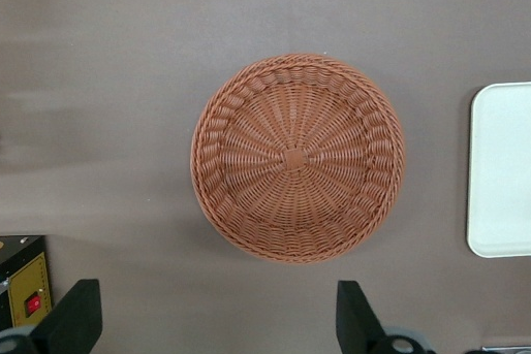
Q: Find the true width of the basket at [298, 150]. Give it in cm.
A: 28.9 cm
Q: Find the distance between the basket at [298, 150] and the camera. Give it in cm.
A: 59.0 cm
